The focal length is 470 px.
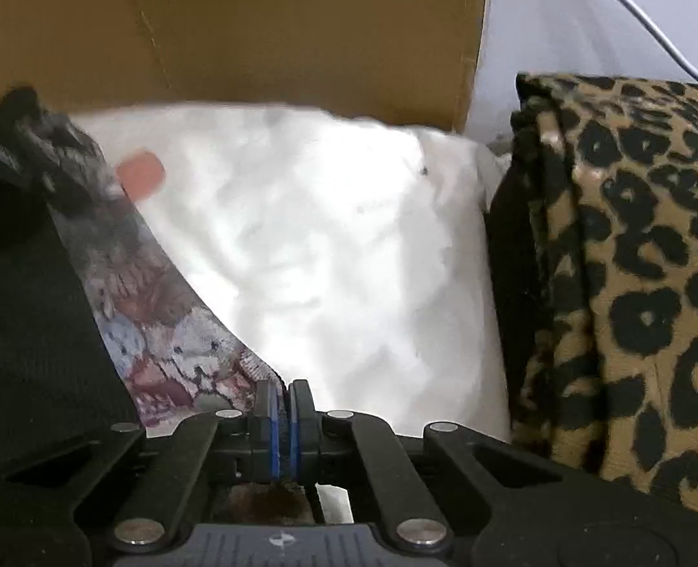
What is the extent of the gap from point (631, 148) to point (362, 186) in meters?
0.143

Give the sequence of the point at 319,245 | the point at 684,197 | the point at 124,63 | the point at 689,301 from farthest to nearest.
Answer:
1. the point at 124,63
2. the point at 319,245
3. the point at 684,197
4. the point at 689,301

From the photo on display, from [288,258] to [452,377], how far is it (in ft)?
0.313

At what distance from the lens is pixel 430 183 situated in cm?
26.3

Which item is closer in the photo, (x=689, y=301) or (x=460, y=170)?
(x=689, y=301)

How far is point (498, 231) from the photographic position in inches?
8.48

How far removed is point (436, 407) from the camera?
0.563ft

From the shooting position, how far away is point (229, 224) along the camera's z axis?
0.793 feet

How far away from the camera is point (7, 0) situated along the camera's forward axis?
1.048ft

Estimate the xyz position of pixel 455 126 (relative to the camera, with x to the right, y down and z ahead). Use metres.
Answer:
(0.075, -0.106, 0.312)

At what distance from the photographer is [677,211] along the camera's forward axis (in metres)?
0.139

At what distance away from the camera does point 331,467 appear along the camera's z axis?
9.6cm

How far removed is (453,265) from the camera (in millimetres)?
220

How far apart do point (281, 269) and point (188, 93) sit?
0.215 metres

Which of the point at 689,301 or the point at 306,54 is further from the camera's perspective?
the point at 306,54

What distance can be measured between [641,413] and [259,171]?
0.229 m

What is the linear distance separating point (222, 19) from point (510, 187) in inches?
8.88

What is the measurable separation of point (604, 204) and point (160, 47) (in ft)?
1.080

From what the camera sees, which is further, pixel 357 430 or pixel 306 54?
pixel 306 54

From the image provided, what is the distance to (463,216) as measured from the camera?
24.3 cm

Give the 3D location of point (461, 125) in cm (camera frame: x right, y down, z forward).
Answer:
(7.9, -10.7, 31.2)

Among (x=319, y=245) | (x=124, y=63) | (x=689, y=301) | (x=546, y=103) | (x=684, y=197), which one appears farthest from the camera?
(x=124, y=63)

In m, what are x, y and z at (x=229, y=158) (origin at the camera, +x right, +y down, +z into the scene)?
(-0.071, -0.076, 0.280)
